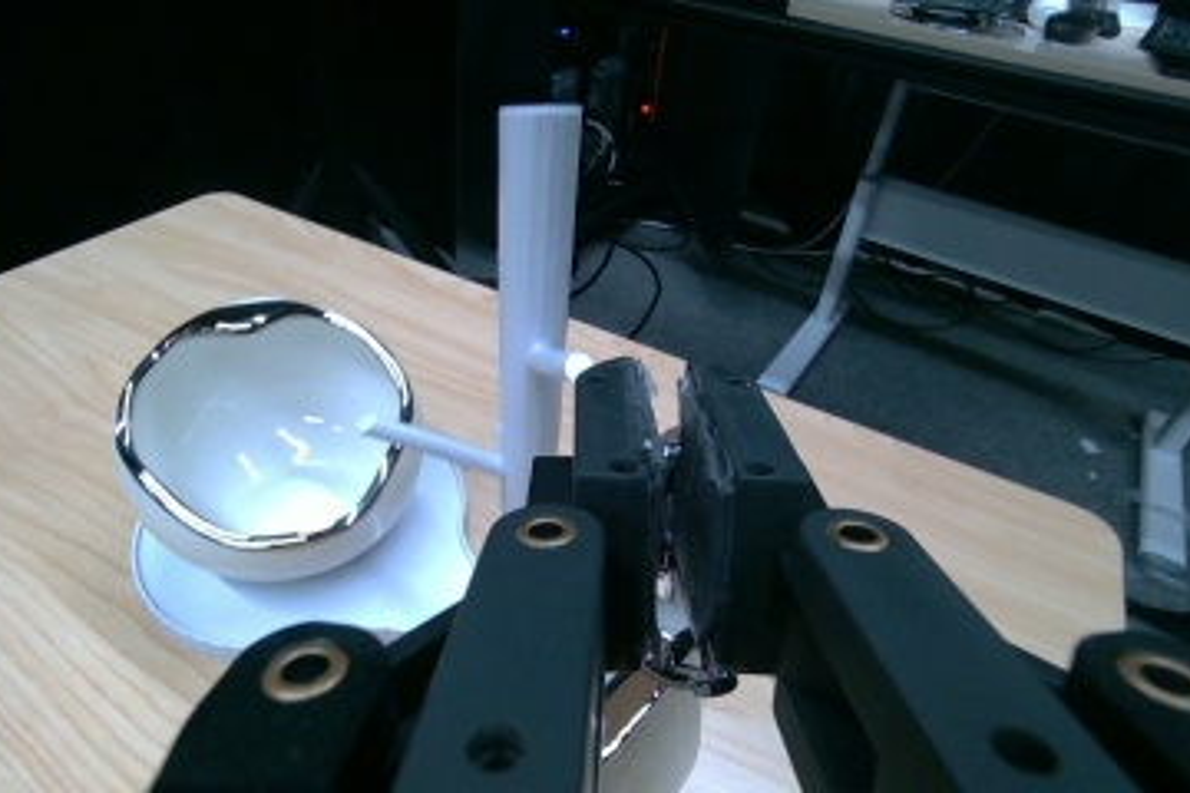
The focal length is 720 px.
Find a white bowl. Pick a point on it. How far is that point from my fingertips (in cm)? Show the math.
Where the fingertips would meet: pixel (657, 437), depth ≈ 11.2 cm
White bowl: pixel (269, 490), depth ≈ 37.6 cm
Forward = object depth - fingertip depth = 37.6 - 11.2 = 26.4 cm
Right of the fingertips ≈ -18.2 cm
Down from the fingertips ≈ 4.3 cm
Straight-line distance = sqrt(forward^2 + right^2 + down^2) = sqrt(26.4^2 + (-18.2)^2 + 4.3^2) = 32.4 cm
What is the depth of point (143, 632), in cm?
33.8
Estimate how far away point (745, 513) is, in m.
0.079
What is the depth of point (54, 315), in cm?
52.8
